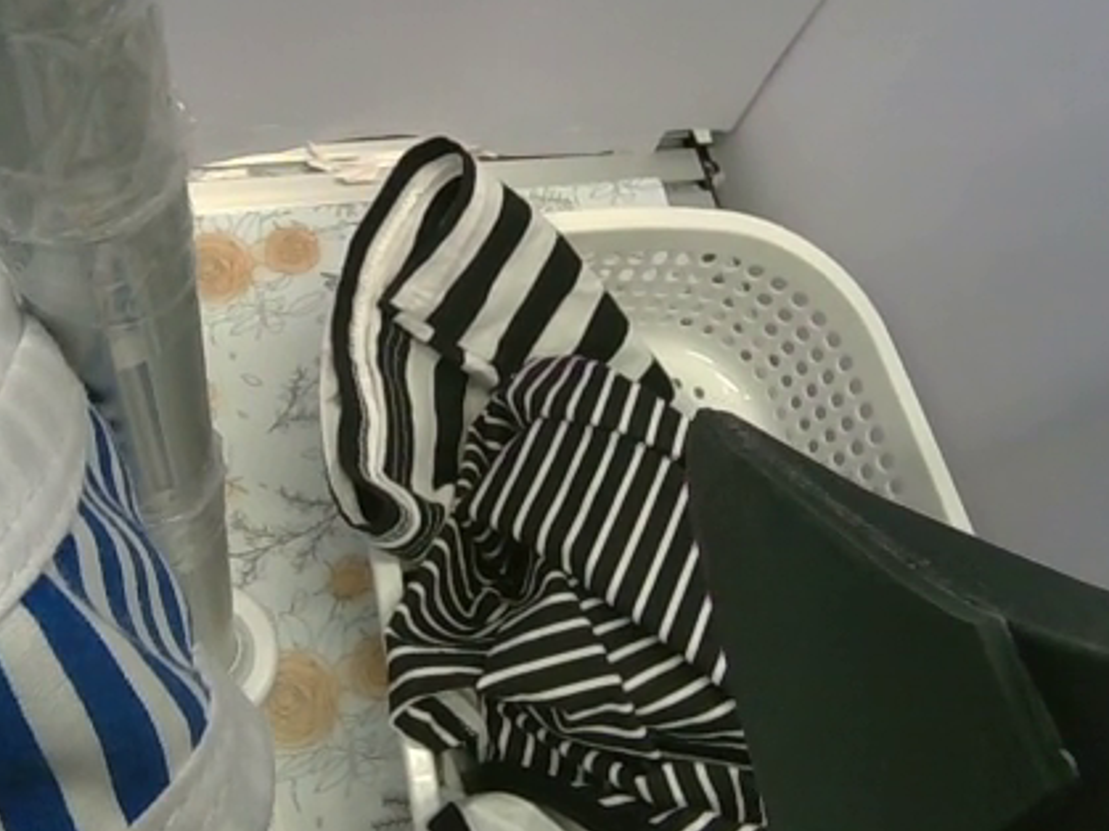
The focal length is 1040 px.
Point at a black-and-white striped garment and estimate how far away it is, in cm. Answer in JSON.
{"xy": [504, 427], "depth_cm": 39.3}
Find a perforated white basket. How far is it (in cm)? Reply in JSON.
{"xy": [763, 332], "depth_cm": 49.5}
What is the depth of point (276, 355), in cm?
49.1
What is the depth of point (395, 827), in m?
0.410
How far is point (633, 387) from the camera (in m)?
0.363
